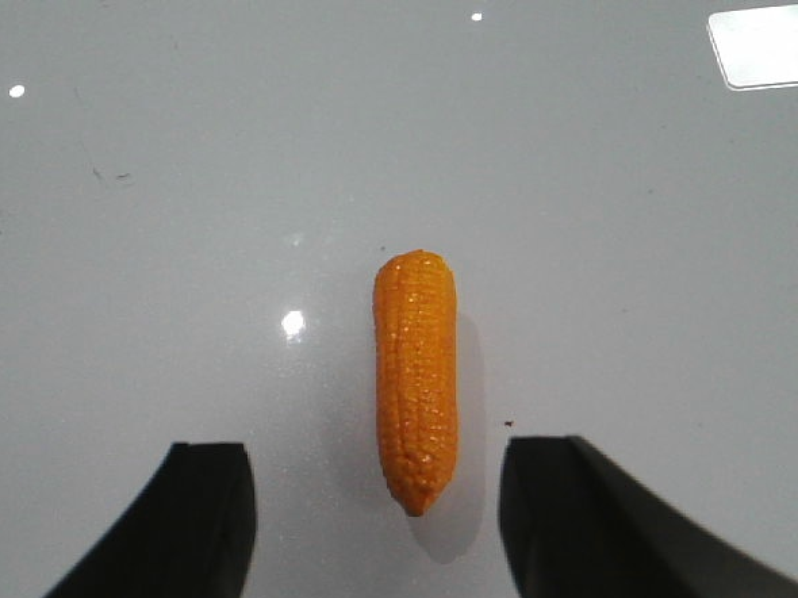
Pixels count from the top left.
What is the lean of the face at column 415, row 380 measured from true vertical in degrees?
84

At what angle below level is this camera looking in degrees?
59

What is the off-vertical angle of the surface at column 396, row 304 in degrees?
70

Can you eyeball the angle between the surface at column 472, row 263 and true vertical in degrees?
90

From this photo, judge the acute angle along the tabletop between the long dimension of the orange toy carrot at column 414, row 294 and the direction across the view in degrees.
89

